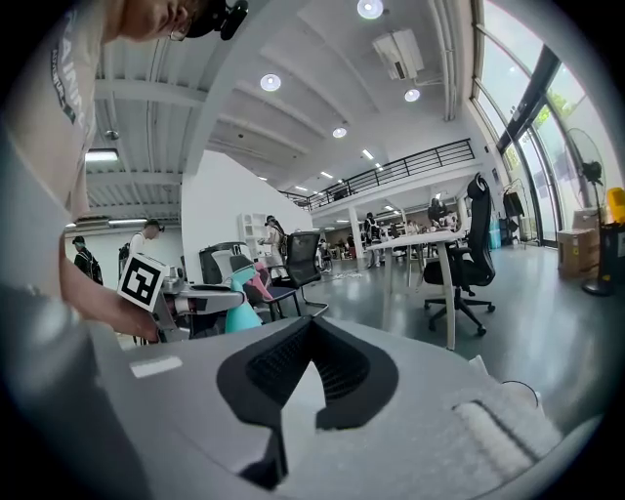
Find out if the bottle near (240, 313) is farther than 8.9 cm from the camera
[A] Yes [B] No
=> [A] Yes
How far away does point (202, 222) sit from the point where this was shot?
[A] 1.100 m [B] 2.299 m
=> [B] 2.299 m
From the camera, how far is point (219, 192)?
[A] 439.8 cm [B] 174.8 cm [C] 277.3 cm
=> [C] 277.3 cm
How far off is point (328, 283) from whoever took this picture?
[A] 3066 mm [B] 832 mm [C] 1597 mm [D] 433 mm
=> [A] 3066 mm
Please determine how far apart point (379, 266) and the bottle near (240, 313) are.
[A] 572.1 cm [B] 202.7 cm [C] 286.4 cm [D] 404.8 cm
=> [D] 404.8 cm
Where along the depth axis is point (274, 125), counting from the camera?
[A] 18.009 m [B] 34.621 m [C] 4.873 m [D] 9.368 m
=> [C] 4.873 m
